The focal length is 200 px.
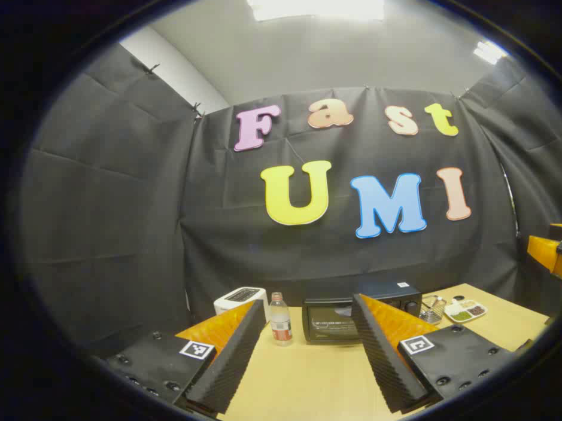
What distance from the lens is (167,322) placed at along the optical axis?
68.9 centimetres

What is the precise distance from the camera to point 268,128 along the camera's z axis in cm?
110.5

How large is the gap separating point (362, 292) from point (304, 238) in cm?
44.4

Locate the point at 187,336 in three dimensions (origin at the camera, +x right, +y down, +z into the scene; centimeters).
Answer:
(-5.8, 8.2, 7.8)

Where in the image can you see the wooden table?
(307, 378)

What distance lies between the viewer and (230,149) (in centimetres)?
113.2

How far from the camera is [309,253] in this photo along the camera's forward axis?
2.898ft

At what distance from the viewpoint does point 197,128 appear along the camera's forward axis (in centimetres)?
120.9

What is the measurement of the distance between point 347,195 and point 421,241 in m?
0.467

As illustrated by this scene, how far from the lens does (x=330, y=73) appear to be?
68.29 inches

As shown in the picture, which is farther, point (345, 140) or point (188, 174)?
point (188, 174)

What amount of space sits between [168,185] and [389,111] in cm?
140.9

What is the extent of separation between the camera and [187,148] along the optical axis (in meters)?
1.119

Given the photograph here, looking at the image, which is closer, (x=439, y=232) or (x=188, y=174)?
(x=439, y=232)

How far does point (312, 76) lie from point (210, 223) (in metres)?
2.314

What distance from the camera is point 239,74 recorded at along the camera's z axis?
188.7cm

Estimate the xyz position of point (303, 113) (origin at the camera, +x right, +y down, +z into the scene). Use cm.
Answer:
(12.3, -69.8, 106.1)

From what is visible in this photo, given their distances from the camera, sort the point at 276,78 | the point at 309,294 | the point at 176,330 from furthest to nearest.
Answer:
the point at 276,78, the point at 176,330, the point at 309,294

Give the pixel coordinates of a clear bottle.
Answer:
(280, 318)

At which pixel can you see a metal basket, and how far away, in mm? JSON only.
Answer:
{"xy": [433, 310], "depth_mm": 420}

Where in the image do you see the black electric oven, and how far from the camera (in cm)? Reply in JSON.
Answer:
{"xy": [331, 322], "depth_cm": 47.4}

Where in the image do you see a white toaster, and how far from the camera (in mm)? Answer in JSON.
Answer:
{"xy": [241, 298], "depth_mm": 627}
